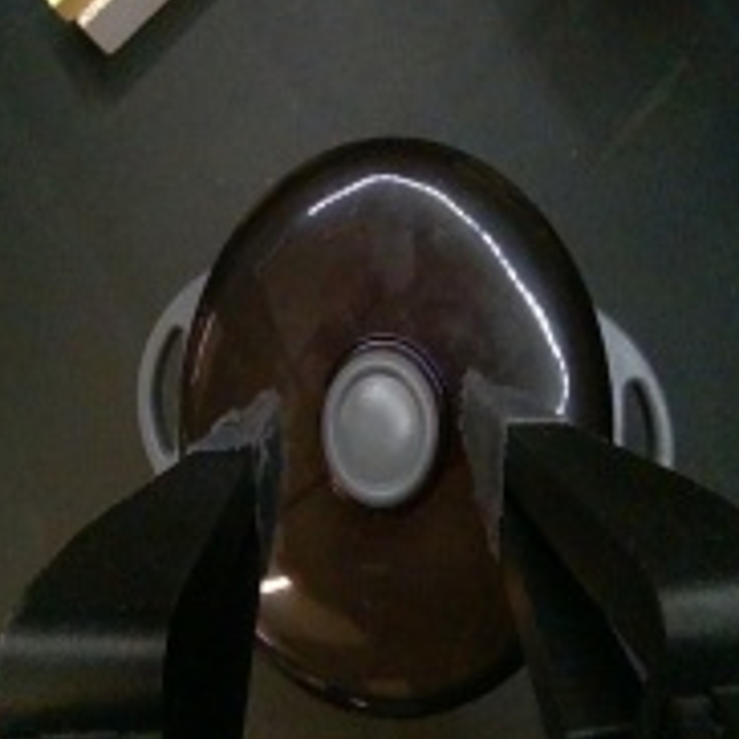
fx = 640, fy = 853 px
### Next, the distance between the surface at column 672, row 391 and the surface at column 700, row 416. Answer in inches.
0.4 inches

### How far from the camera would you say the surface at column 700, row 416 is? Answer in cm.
21.7 centimeters

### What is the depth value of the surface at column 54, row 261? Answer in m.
0.244 meters

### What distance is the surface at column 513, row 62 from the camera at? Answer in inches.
8.9 inches

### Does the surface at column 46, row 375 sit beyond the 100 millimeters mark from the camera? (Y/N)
Y

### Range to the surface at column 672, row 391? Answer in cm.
21.8 centimeters

